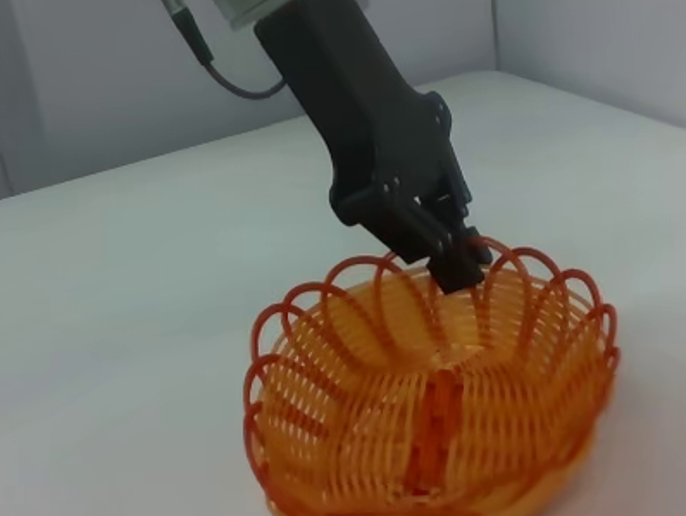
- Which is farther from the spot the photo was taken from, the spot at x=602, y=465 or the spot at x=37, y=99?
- the spot at x=37, y=99
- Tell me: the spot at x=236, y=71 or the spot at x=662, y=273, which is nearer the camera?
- the spot at x=662, y=273
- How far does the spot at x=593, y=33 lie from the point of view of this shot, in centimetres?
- 79.8 cm
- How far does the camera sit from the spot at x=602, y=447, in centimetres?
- 39.7 cm
